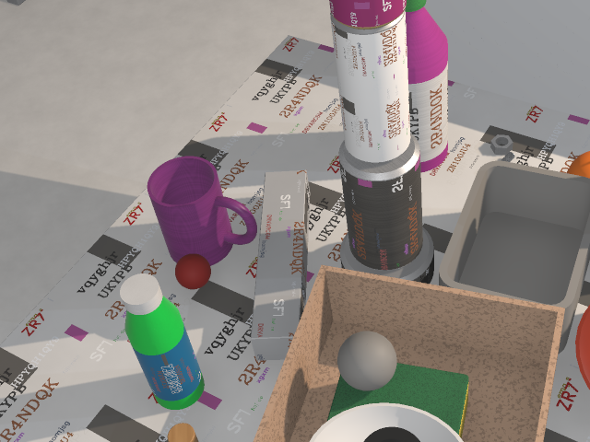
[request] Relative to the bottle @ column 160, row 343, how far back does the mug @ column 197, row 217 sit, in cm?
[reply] Around 12.3 centimetres
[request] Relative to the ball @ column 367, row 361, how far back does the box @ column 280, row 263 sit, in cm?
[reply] Around 14.0 centimetres
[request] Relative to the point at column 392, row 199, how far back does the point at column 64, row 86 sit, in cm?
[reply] Around 140.3 centimetres
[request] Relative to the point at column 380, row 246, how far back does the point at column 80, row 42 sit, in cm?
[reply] Around 146.8 centimetres
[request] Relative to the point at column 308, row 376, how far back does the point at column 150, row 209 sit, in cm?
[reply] Around 17.8 centimetres
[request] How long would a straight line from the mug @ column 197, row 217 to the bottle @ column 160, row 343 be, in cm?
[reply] Around 15.9 centimetres
